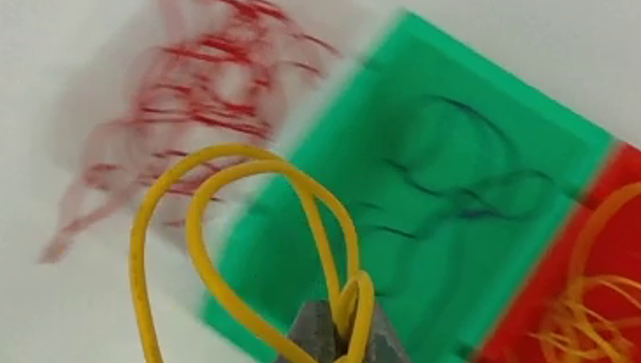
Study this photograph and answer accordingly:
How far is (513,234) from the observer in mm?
400

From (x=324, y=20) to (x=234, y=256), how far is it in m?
0.181

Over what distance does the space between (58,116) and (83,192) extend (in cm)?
5.2

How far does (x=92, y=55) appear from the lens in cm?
47.2

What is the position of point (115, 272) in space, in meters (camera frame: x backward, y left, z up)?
(-0.424, 0.114, -0.051)

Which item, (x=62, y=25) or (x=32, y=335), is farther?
(x=62, y=25)

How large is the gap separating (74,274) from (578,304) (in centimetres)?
26.9

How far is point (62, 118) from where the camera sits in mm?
459

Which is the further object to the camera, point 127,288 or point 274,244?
point 127,288

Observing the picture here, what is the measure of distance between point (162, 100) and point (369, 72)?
13.6 cm

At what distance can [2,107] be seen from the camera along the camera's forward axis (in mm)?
464

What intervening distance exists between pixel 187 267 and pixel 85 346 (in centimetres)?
8.2

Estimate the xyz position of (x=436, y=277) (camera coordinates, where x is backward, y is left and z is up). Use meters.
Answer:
(-0.403, -0.062, -0.052)

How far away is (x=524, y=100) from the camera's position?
1.170 feet

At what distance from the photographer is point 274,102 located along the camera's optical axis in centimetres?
43.7

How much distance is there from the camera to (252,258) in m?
0.357

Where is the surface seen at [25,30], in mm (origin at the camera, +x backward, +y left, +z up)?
(-481, 182, 92)

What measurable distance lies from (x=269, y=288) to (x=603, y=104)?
22.0 cm

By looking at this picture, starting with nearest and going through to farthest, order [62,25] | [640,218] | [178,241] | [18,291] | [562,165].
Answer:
1. [640,218]
2. [562,165]
3. [178,241]
4. [18,291]
5. [62,25]

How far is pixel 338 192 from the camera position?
40.9 cm

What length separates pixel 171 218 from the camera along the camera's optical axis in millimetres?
414

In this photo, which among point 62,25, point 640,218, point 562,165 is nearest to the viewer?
point 640,218
